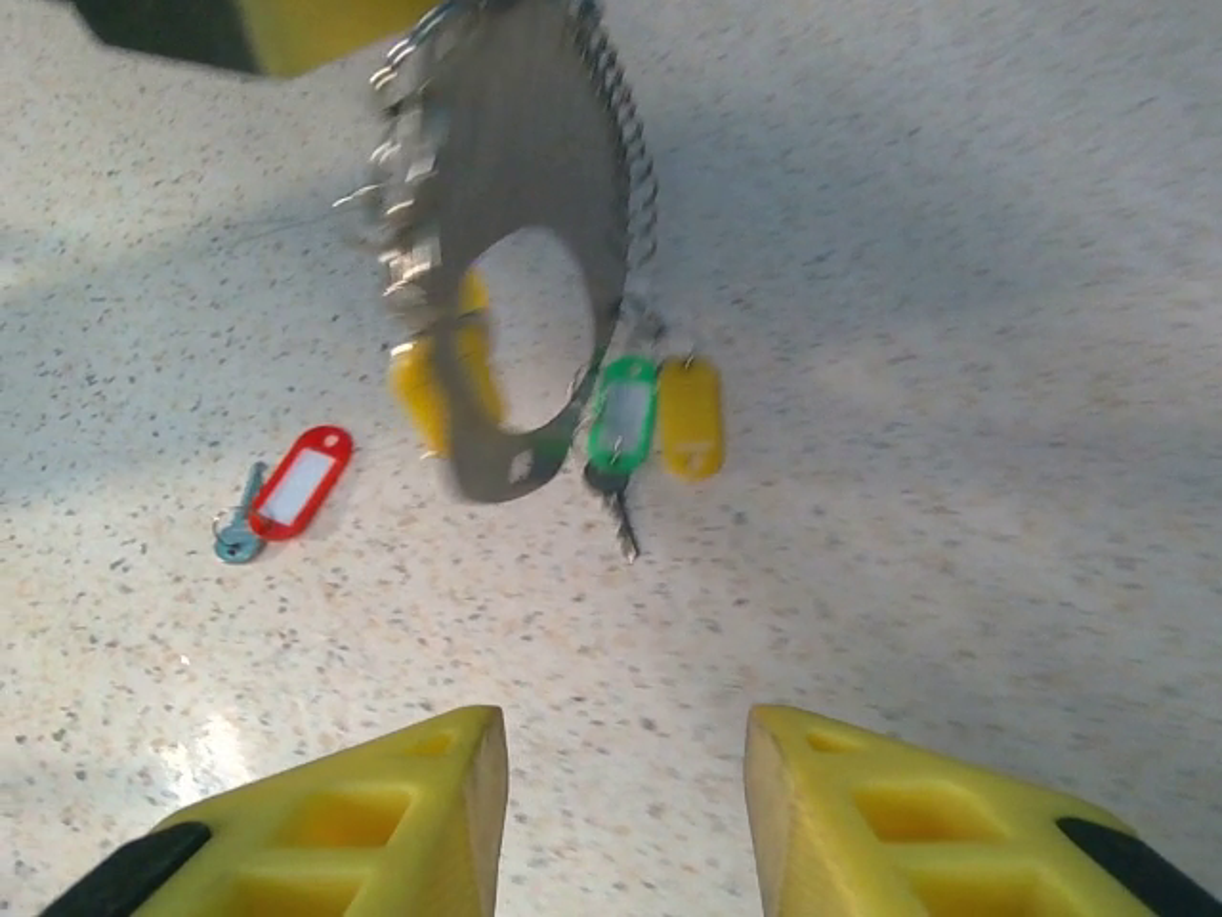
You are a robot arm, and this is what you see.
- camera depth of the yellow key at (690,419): 26.3cm
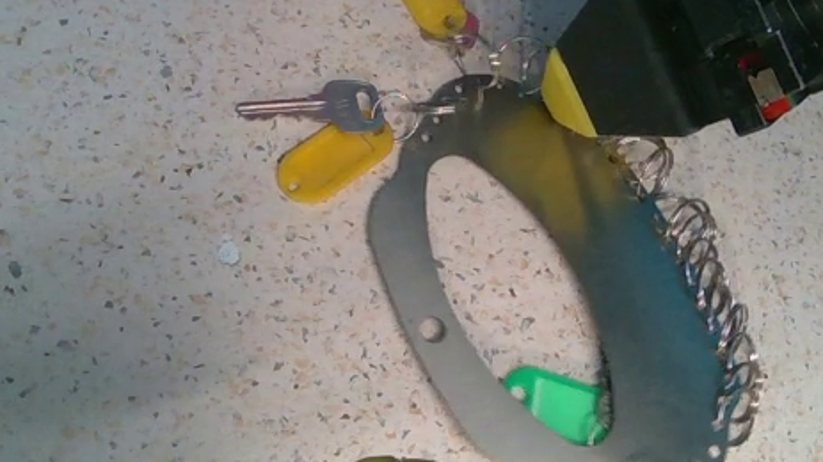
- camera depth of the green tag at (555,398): 24.0cm
